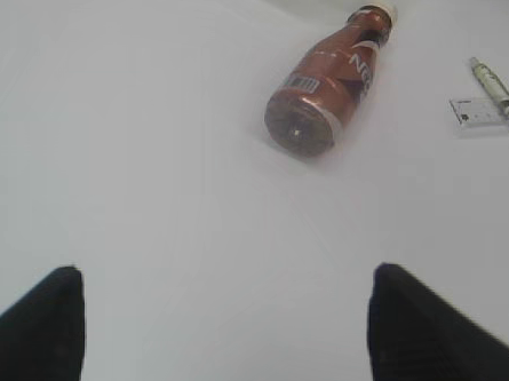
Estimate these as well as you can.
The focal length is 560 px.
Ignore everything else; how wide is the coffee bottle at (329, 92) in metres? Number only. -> 0.053
